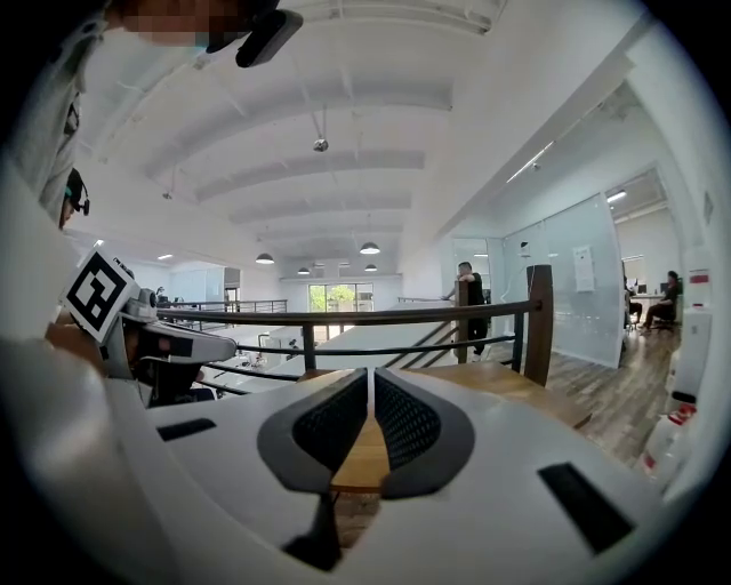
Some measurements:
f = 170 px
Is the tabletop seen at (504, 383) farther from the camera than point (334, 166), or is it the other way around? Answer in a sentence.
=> Ranking the tabletop seen at (504, 383) and point (334, 166) by depth, the farther comes out as point (334, 166).
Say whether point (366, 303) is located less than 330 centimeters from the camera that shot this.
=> no
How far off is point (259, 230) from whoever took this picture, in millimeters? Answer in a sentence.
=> In this image, the depth of point (259, 230) is roughly 5311 millimeters.
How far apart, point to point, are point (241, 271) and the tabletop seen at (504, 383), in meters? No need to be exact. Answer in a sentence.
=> The distance from point (241, 271) to the tabletop seen at (504, 383) is 6.92 meters.
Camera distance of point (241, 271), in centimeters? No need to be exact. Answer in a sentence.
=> The range from the camera to point (241, 271) is 527 centimeters.
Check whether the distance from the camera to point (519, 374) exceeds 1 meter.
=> no
